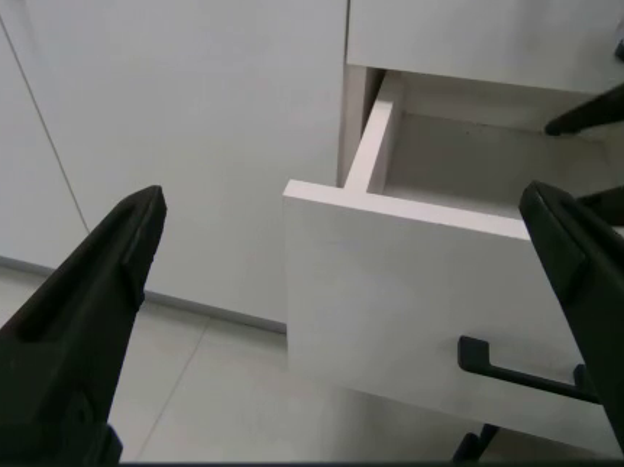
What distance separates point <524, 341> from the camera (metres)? 0.308 m
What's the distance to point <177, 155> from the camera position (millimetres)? 537 mm
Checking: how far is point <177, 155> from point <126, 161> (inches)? 2.8 in
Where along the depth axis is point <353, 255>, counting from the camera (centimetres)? 29.5 cm
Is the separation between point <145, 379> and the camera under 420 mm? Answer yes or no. no
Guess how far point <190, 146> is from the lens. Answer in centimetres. 52.5 cm
